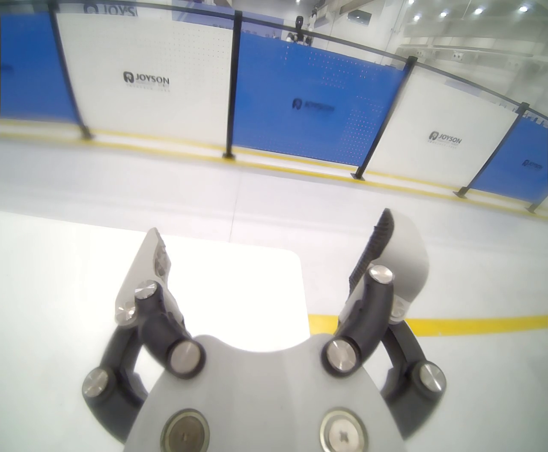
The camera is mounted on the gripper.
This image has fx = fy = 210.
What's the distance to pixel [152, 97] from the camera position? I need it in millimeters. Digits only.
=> 1800
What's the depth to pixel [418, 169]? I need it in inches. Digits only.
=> 87.9
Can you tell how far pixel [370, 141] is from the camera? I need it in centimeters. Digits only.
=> 203.7
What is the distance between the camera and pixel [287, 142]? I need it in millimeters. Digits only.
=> 2054
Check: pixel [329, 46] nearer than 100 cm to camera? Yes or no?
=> no
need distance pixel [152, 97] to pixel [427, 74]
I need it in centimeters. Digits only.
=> 242.6
